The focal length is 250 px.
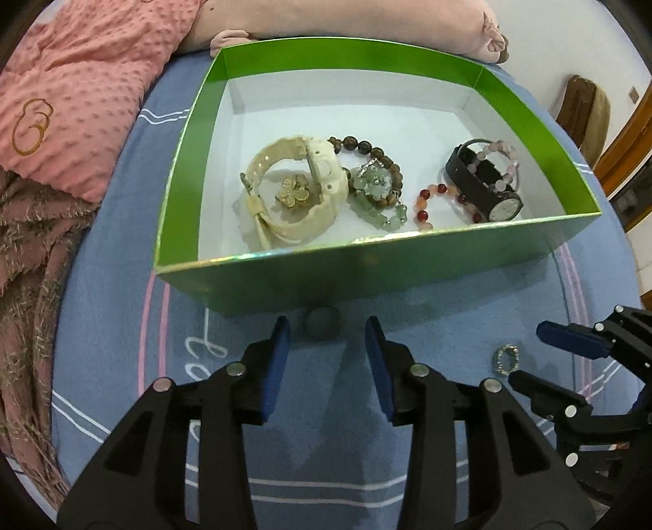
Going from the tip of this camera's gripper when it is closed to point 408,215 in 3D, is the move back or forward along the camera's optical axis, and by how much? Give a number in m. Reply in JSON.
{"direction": "forward", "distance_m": 0.035}

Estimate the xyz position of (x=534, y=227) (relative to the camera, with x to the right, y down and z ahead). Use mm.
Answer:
(100, -15, 88)

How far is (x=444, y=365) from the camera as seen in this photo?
0.13 metres

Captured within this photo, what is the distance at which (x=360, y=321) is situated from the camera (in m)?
0.14

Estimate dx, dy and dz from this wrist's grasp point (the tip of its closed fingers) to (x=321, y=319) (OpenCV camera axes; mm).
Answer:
(-2, -2, 5)

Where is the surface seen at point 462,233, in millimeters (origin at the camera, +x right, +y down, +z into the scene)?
(49, -9, 80)

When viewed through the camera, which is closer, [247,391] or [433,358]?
[247,391]

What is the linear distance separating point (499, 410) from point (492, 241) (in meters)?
0.07

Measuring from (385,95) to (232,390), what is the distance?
0.898 feet

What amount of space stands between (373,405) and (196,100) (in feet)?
0.63

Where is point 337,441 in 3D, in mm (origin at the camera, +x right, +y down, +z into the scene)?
(6, 97, 108)

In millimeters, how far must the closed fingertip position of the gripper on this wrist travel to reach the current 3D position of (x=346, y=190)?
75

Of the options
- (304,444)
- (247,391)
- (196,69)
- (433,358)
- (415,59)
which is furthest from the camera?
(196,69)

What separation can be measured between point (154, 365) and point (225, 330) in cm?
5.4

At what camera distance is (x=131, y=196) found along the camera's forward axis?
0.531ft

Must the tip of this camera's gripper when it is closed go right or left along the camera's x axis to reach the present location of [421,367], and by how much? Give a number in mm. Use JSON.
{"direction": "right", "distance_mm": 34}

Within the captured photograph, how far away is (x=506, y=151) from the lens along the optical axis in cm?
14.2

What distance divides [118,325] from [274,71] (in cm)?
23.8

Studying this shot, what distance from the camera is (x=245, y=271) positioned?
7.9 cm

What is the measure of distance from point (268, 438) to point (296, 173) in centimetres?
17.3

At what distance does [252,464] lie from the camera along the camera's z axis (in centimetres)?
9.8

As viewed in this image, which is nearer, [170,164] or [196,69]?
[170,164]

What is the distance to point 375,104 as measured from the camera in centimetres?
22.1

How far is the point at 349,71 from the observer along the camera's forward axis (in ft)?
0.61

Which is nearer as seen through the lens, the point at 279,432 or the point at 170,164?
the point at 279,432

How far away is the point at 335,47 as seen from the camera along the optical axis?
0.532 ft

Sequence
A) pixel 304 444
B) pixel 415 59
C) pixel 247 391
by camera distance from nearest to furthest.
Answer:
pixel 247 391 < pixel 304 444 < pixel 415 59
